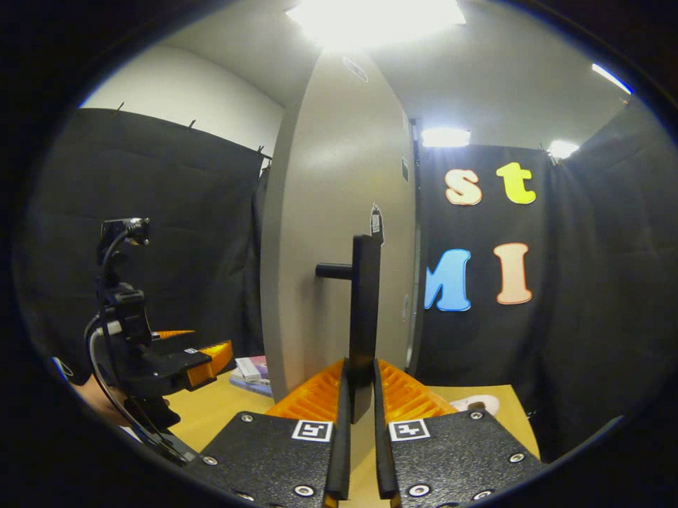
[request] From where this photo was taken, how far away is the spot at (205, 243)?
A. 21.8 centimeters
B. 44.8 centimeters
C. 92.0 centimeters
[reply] C.
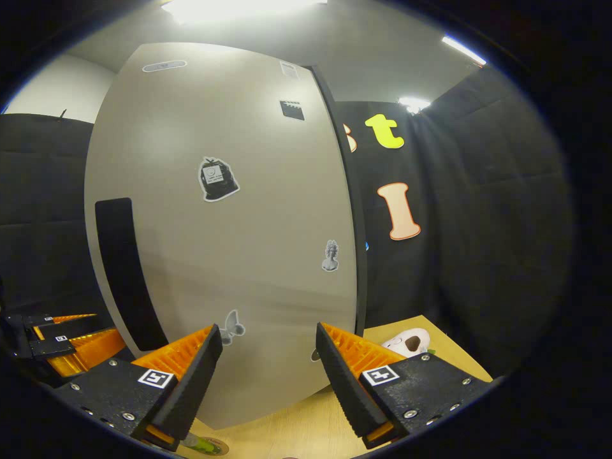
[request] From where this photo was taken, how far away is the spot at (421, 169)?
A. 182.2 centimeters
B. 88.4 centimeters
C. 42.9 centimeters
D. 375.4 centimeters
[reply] B.
